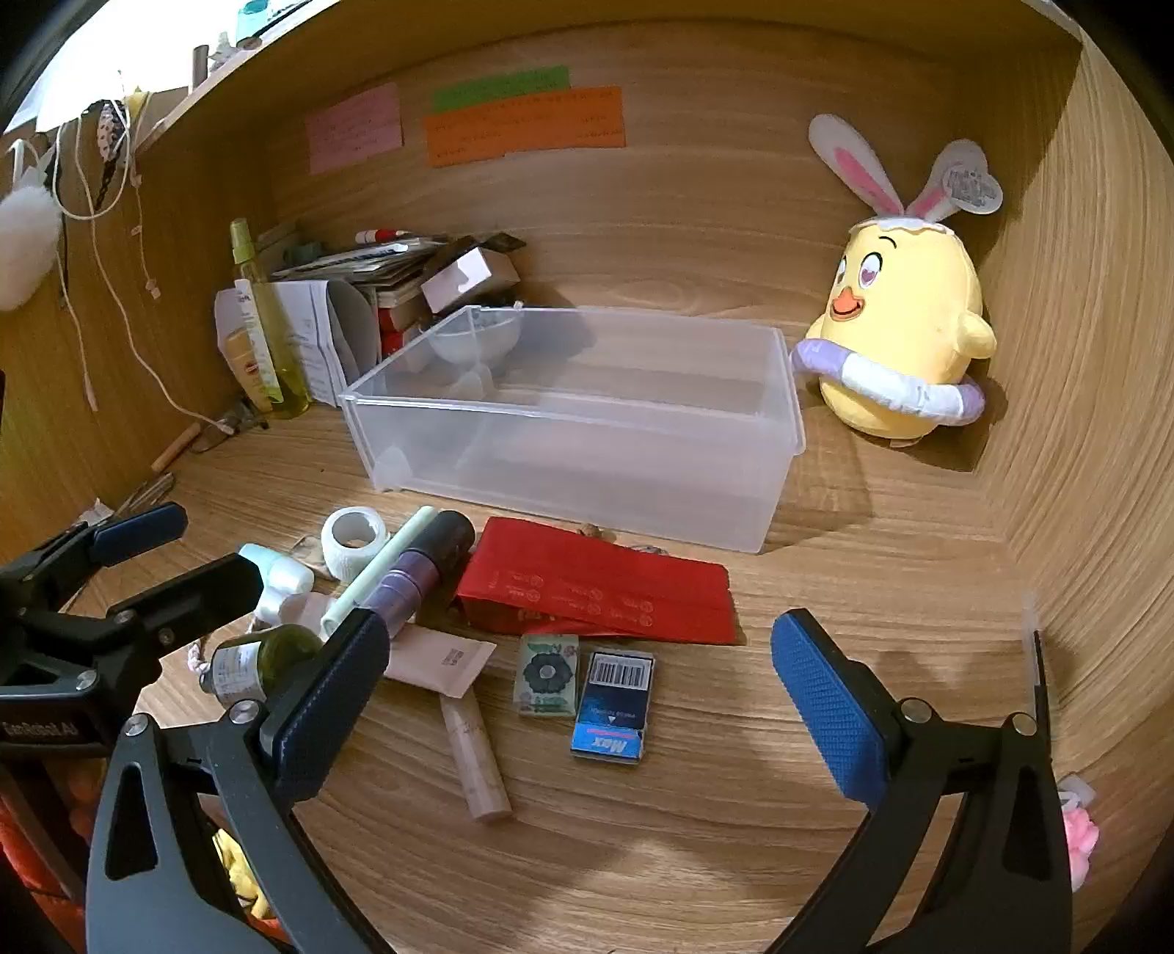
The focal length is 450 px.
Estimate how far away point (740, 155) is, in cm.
30.1
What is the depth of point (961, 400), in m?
0.21
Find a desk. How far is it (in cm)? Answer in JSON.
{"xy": [661, 845], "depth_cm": 12.3}
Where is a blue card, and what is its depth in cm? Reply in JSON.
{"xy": [613, 705], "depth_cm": 16.4}
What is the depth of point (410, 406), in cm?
23.2
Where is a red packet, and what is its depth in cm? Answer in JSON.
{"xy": [602, 591], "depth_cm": 20.0}
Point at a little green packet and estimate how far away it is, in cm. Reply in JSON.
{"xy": [547, 674], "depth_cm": 17.4}
